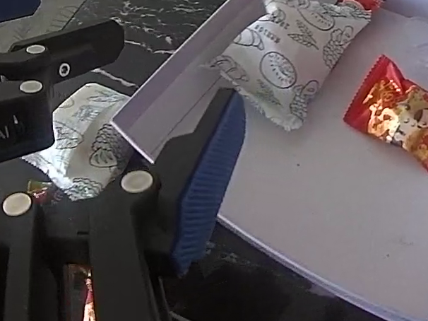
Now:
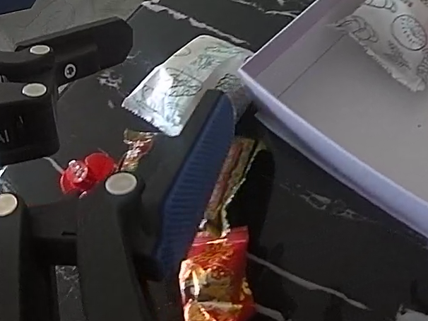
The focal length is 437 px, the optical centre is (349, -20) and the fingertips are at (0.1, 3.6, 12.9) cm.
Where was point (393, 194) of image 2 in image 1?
[276, 237]
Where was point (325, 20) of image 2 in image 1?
[198, 61]
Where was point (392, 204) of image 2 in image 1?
[275, 247]
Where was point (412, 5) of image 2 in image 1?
[280, 41]
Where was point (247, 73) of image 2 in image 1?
[118, 124]
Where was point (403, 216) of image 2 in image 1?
[287, 259]
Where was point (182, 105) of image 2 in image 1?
[66, 158]
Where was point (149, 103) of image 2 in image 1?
[43, 155]
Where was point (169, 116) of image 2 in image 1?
[58, 168]
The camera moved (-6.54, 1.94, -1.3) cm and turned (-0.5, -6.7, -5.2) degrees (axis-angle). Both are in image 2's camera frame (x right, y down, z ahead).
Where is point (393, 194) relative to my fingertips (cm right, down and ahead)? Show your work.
Match in image 1: (276, 237)
Lens distortion: too large to triangulate
Depth ≈ 22.6 cm
Right of the camera ≈ 2.5 cm
Down from the camera ≈ 12.2 cm
Offset = (right, down, depth) - fingertips = (2.5, 12.2, 22.6) - (0.1, 3.6, 12.9) = (2.4, 8.6, 9.7) cm
Is that point where the fingertips would close? no
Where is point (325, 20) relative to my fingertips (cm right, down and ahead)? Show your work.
Match in image 1: (198, 61)
Lens distortion: too large to triangulate
Depth ≈ 34.4 cm
Right of the camera = (x - centre x) * depth / focal length = (325 - 349) * 34.4 / 437 = -1.9 cm
Down from the camera = (y - centre y) * depth / focal length = (20 - (-20)) * 34.4 / 437 = 3.1 cm
Offset = (right, down, depth) - fingertips = (-1.9, 3.1, 34.4) - (0.1, 3.6, 12.9) = (-2.0, -0.5, 21.5) cm
Is that point where the fingertips would close? no
